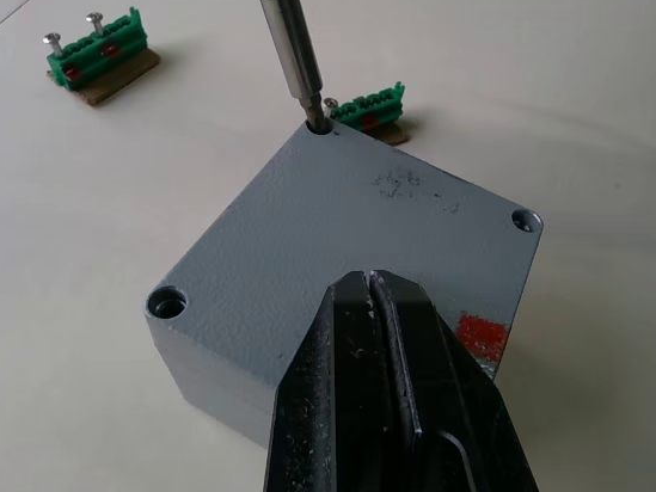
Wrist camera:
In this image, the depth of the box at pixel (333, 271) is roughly 11 centimetres.
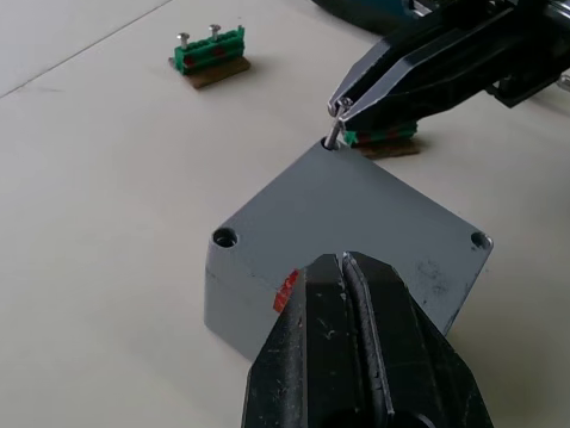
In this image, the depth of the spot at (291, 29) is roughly 34 centimetres.
